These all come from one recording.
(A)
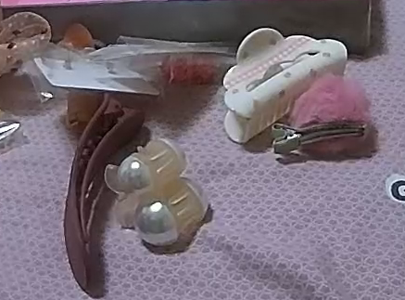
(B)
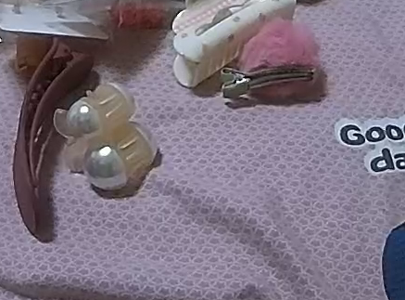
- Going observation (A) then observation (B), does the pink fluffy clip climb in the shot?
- Yes.
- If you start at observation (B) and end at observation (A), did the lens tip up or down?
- Up.
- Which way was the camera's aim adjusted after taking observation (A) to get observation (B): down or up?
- Down.
